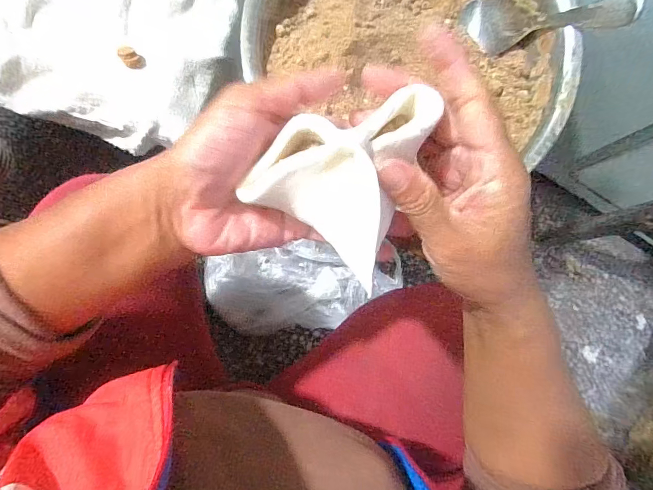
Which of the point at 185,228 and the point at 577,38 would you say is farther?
the point at 577,38

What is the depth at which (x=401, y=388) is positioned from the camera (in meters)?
0.373

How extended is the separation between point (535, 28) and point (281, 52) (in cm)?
29.9

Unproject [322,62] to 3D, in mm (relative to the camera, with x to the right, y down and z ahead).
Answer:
(-7, -196, 404)

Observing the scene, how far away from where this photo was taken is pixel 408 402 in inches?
14.48

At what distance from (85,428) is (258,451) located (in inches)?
4.09

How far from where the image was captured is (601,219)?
2.601ft

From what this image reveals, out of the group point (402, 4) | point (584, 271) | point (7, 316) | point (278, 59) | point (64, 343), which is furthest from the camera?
point (584, 271)

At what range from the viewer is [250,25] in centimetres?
40.0

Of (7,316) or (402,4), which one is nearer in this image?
(7,316)

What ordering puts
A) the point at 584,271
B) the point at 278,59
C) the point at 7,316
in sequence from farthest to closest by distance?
1. the point at 584,271
2. the point at 278,59
3. the point at 7,316

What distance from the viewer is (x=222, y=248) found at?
208mm

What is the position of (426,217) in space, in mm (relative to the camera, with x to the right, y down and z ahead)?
(51, -14, 197)

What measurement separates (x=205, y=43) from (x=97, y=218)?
0.440 metres

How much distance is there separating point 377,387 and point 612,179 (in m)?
0.675

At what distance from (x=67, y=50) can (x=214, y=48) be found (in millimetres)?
190

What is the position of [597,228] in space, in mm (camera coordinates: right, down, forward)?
(557, -31, 807)

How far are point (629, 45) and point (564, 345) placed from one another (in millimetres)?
587

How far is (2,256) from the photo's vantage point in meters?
0.187

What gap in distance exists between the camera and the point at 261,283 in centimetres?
71.4

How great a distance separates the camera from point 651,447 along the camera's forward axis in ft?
1.154

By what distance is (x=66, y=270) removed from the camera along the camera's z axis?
192mm

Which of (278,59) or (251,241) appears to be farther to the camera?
(278,59)
